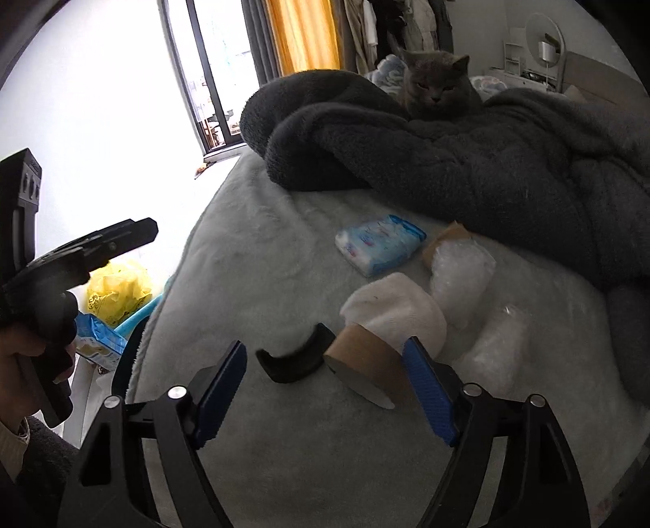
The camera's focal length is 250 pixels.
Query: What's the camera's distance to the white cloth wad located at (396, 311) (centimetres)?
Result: 13.0 centimetres
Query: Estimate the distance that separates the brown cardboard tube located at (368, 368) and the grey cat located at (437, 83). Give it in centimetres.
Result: 37.6 centimetres
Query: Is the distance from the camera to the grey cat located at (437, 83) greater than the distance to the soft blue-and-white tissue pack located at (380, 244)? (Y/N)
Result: Y
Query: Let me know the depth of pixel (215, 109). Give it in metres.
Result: 1.741 metres
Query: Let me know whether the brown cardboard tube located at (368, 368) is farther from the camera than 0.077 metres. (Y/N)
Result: Y
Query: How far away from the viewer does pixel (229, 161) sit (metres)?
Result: 1.840 metres
